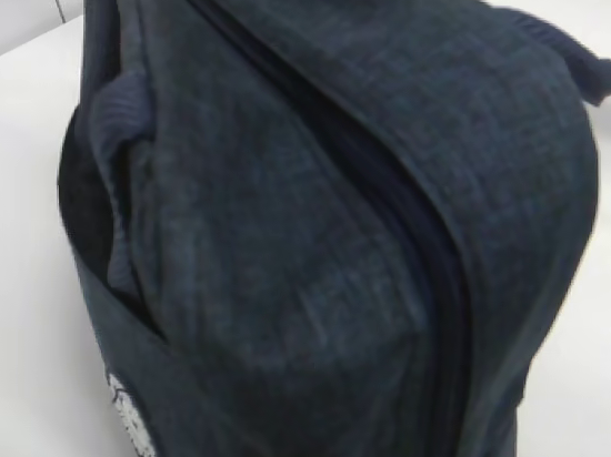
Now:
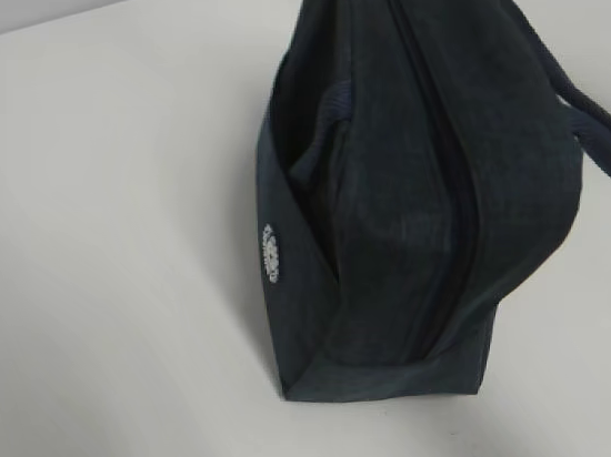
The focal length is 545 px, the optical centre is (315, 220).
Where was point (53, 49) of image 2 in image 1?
out of view
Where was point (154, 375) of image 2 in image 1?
out of view
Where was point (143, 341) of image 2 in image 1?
out of view
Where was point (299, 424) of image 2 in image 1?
out of view
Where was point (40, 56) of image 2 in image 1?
out of view
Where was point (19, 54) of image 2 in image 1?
out of view
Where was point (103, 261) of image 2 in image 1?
out of view
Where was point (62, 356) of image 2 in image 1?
out of view
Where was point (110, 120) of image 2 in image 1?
out of view
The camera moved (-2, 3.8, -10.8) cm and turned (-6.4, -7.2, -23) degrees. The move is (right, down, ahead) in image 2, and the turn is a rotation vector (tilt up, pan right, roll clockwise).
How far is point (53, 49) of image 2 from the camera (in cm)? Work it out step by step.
Same point in image 1: out of view, so can't triangulate
Depth ≈ 46.4 cm
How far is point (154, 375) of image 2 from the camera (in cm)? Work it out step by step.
Same point in image 1: out of view, so can't triangulate
Depth ≈ 34.9 cm
